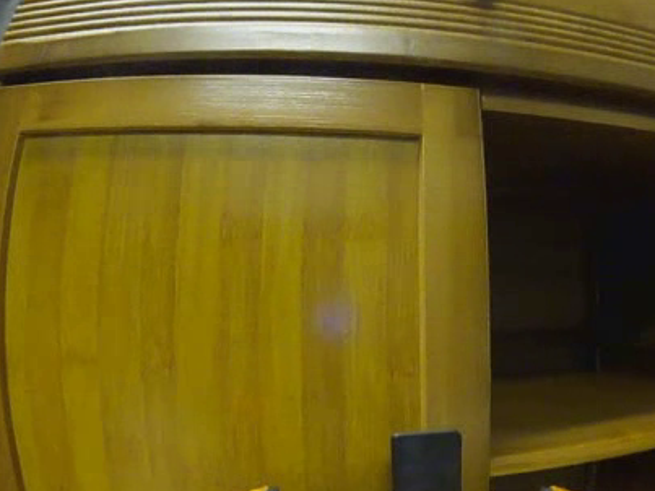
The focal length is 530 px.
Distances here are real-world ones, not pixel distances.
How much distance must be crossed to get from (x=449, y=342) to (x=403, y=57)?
161mm

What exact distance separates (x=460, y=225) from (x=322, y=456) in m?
0.138

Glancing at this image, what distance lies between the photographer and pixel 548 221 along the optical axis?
0.568 metres

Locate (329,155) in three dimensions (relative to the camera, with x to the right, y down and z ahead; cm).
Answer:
(0.0, -4.8, 23.8)

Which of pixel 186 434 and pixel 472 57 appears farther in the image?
pixel 472 57

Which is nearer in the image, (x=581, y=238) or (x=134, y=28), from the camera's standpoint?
(x=134, y=28)

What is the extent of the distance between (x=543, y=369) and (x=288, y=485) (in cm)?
43.7

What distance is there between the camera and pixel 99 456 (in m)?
0.212

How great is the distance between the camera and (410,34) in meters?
0.248

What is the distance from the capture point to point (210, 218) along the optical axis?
0.231 metres

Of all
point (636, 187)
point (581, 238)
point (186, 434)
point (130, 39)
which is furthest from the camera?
point (581, 238)

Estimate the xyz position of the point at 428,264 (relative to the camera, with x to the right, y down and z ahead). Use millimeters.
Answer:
(46, 10, 233)

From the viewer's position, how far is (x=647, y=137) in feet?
0.910

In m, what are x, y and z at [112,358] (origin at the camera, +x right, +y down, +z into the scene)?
(-0.100, 0.057, 0.219)

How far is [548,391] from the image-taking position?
0.410 m

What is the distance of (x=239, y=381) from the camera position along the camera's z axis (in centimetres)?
22.2

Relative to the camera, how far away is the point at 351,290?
0.231 metres

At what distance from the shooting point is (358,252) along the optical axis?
233 mm

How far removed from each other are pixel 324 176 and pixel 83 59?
0.150 metres

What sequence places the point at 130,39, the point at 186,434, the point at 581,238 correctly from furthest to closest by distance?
the point at 581,238
the point at 130,39
the point at 186,434

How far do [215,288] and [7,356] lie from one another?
0.375 ft

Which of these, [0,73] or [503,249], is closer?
[0,73]

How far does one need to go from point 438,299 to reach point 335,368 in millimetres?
58
